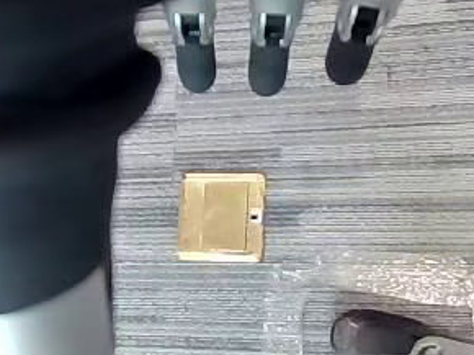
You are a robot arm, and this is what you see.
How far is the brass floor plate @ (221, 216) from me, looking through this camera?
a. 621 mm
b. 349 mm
a. 621 mm
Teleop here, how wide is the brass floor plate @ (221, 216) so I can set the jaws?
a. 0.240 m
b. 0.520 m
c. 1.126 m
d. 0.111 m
d. 0.111 m
